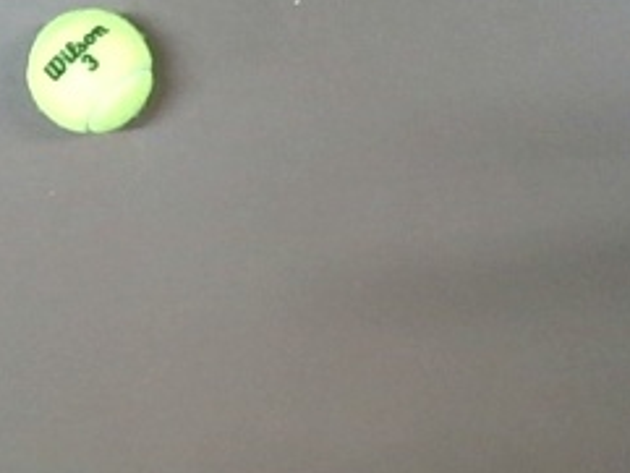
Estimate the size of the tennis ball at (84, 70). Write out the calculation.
Actual size ≈ 6.8 cm
Edge pixels: (27, 70), (152, 70)
Size in pixels = 152 - 27 = 125 px
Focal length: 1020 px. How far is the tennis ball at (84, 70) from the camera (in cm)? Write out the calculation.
Distance from the camera = focal length × actual size / size in pixels = 1020 × 6.8 / 125 = 55.5 cm
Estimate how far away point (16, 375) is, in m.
0.628
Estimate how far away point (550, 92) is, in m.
0.587
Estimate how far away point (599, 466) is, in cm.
61.9
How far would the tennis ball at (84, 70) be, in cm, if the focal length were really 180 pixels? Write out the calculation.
Distance from the camera = focal length × actual size / size in pixels = 180 × 6.8 / 125 = 9.8 cm
